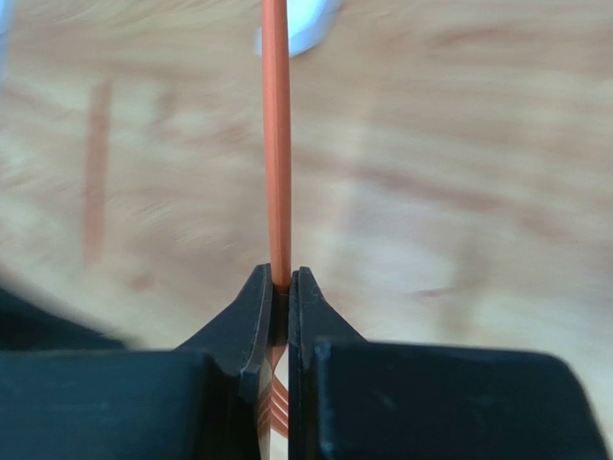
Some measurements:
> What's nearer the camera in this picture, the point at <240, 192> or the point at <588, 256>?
The point at <588, 256>
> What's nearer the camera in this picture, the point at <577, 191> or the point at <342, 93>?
The point at <577, 191>
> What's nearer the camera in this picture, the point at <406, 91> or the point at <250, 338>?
The point at <250, 338>
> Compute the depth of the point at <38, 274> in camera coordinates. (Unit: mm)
455 mm
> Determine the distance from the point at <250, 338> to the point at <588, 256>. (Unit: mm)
225 mm
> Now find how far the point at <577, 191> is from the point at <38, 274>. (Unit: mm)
508 mm
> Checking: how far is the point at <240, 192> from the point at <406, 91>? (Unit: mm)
145 mm
